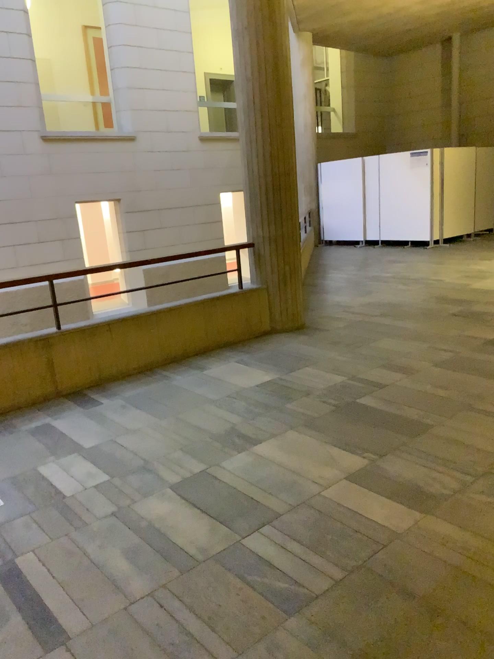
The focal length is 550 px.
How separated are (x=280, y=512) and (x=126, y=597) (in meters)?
0.76

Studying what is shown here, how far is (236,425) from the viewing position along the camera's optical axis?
346cm

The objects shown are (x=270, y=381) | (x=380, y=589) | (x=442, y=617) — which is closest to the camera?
(x=442, y=617)

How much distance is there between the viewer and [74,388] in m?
4.31

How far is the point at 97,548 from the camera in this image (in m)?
2.31

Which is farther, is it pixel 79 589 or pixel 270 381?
pixel 270 381

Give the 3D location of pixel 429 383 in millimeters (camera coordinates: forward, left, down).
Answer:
(3857, -1293, 431)

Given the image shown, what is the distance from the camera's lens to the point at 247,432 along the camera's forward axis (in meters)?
3.33

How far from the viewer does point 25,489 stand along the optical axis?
9.35 feet

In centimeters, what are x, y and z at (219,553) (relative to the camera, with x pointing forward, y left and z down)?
(221, 11, 93)

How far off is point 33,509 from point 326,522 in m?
1.40

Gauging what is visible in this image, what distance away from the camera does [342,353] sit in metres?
4.72

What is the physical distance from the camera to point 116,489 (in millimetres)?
2768

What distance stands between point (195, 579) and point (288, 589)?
1.17 feet

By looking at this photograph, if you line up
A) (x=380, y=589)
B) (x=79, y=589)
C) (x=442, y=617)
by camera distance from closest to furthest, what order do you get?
(x=442, y=617) → (x=380, y=589) → (x=79, y=589)

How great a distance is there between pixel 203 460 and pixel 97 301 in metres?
2.02

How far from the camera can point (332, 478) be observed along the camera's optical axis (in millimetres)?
2711

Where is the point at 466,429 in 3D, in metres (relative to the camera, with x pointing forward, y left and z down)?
(3.10, -1.24, 0.61)

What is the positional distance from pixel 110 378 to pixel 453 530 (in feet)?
9.86

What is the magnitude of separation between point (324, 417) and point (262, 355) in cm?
147

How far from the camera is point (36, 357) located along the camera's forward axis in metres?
4.09

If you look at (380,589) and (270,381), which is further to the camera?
(270,381)
